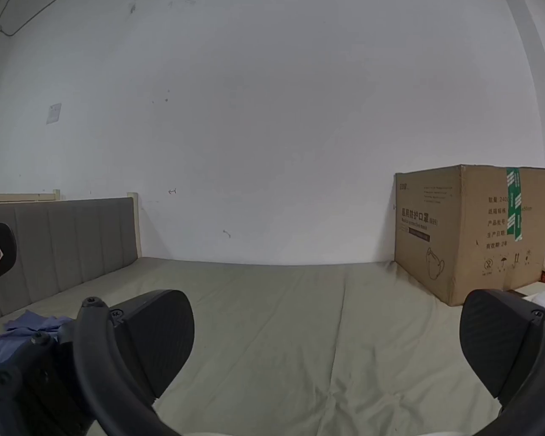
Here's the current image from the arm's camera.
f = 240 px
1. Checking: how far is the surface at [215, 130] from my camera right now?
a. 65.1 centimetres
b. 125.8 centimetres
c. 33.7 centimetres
b.
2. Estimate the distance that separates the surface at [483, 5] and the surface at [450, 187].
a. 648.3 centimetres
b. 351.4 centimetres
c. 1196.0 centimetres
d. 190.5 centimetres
d.
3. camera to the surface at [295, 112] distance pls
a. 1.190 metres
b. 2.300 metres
a.
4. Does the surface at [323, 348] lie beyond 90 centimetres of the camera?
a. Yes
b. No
b.
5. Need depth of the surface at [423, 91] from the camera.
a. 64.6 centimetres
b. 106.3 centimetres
b.
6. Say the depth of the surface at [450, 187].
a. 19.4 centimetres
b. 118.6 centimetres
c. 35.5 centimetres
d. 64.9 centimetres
d.
